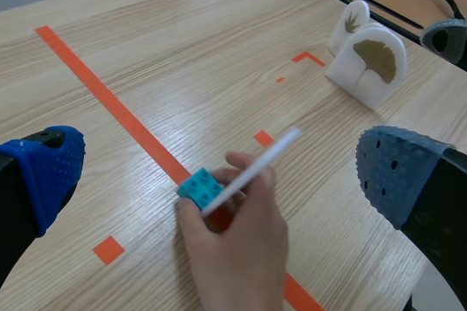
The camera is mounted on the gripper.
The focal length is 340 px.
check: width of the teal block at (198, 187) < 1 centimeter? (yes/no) No
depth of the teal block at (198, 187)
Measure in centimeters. 32.1
